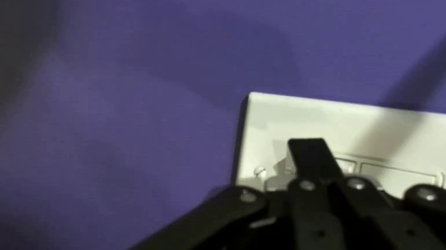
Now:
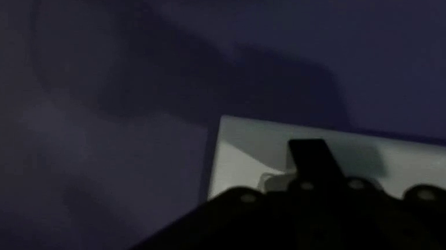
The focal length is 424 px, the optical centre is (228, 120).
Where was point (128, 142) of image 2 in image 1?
[162, 120]
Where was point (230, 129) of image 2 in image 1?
[257, 106]
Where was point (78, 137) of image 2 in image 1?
[114, 116]
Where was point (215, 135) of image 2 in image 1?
[245, 112]
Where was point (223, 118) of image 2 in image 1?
[251, 95]
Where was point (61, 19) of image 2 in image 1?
[95, 6]
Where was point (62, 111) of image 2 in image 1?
[98, 93]
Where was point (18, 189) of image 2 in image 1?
[59, 165]
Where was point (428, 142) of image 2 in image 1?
[442, 113]
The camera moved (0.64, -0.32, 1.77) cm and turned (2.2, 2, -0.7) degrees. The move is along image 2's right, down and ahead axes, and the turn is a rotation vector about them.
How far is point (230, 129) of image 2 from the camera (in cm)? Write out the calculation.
In image 1: (257, 106)
Lens distortion: small
Corrected for the turn = (257, 106) rotated by (-2.2, -2, 0.7) degrees = (242, 123)
Parallax in x = 242 - 230 = 12 px
Pixels from centre = 242 - 228 = 14 px
Depth = (focal length · move right - pixels from centre · move ahead) / parallax = (424 · 0.64 - 14 · 1.77) / 12 = (271.36 - 24.78) / 12 = 246.58 / 12 = 20.5 cm
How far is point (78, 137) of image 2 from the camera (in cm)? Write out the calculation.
In image 1: (114, 116)
Lens distortion: small
Corrected for the turn = (114, 116) rotated by (-2.2, -2, 0.7) degrees = (98, 131)
Parallax in x = 98 - 78 = 20 px
Pixels from centre = 98 - 228 = -130 px
Depth = (focal length · move right - pixels from centre · move ahead) / parallax = (424 · 0.64 - (-130) · 1.77) / 20 = (271.36 - (-230.1)) / 20 = 501.46 / 20 = 25.1 cm
